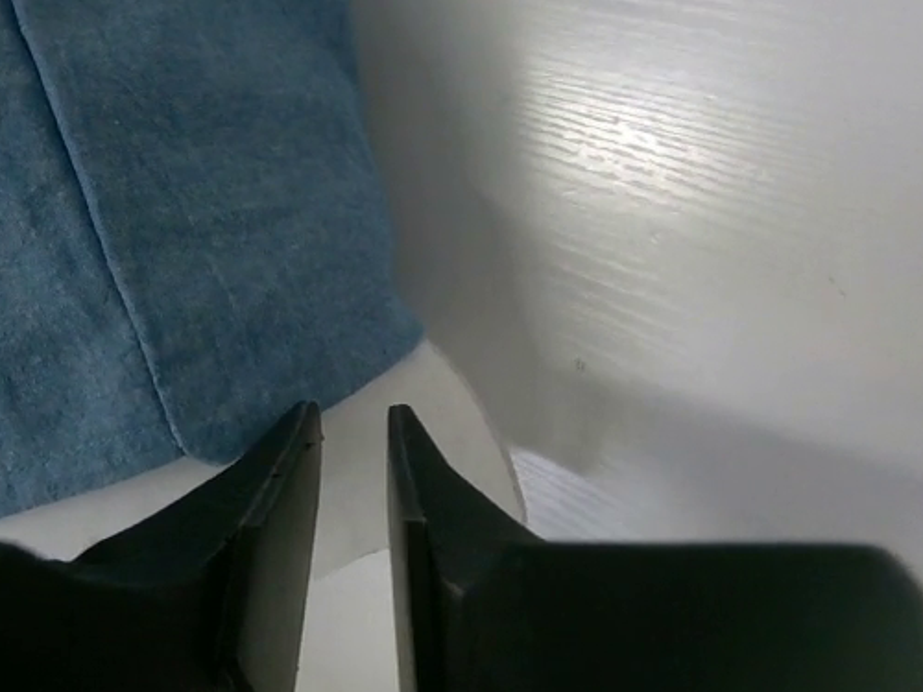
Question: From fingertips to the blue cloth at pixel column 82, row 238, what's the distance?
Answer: About 7.0 centimeters.

